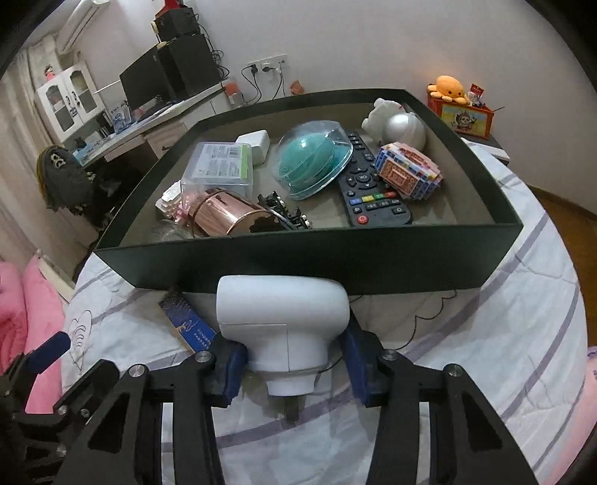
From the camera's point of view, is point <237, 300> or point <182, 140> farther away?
point <182, 140>
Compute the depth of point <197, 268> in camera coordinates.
121mm
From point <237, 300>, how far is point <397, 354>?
66mm
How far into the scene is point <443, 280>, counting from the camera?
105mm
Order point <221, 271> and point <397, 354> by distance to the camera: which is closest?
point <397, 354>
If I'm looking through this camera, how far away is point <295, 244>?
94mm
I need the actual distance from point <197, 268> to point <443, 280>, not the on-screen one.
136mm
